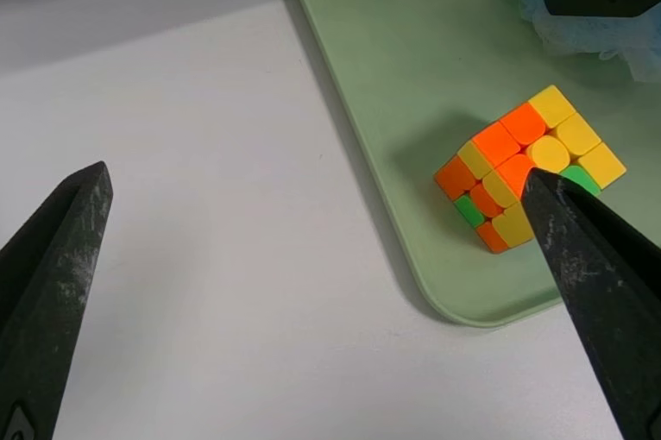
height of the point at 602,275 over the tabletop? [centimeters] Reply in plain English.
Measured up from the tabletop, the point at 602,275 is at 20.6 cm.
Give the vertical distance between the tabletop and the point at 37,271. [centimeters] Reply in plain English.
The point at 37,271 is 20.7 cm above the tabletop.
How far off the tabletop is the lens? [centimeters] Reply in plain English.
The camera is 29.6 cm above the tabletop.
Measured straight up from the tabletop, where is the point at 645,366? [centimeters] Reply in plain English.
Measured up from the tabletop, the point at 645,366 is at 21.2 cm.
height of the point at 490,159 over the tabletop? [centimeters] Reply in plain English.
The point at 490,159 is 5.7 cm above the tabletop.
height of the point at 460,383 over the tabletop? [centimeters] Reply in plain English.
Relative to the tabletop, the height of the point at 460,383 is 0.0 cm.
